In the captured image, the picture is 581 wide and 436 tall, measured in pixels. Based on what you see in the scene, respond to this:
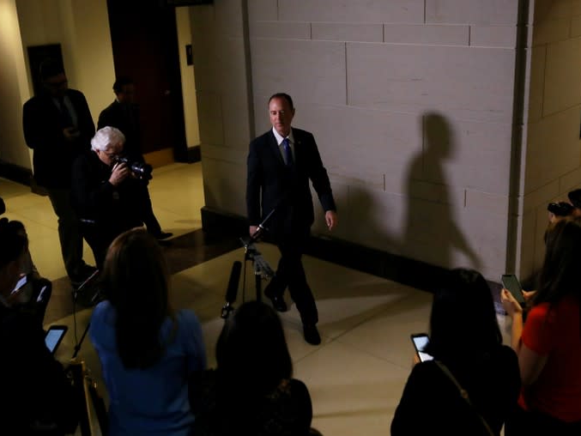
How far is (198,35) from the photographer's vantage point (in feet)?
20.6

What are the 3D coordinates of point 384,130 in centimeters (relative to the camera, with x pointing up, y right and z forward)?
(64, 68, 521)

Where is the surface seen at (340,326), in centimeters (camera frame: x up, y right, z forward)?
(-73, 34, 487)

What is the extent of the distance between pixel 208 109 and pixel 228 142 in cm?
36

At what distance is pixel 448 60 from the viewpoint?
4734 mm

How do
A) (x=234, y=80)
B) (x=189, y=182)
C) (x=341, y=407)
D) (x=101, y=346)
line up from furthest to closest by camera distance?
1. (x=189, y=182)
2. (x=234, y=80)
3. (x=341, y=407)
4. (x=101, y=346)

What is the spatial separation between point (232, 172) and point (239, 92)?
0.75 metres

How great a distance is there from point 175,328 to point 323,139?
11.6 ft

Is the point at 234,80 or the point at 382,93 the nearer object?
the point at 382,93

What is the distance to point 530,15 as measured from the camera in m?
4.35

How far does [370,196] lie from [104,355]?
11.3 ft

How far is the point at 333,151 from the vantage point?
5555 mm

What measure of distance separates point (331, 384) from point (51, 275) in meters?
2.88

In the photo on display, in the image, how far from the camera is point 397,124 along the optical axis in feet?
16.8

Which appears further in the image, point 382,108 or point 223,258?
point 223,258

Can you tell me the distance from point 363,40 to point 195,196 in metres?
3.37

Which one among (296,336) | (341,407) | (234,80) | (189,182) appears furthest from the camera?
(189,182)

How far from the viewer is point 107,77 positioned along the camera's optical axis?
817 cm

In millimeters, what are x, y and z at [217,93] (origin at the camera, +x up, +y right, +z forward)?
(1084, -633, 6266)

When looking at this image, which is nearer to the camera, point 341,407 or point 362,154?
point 341,407

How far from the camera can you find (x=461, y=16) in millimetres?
4605

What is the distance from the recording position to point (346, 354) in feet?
14.8

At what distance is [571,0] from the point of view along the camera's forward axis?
15.1 feet
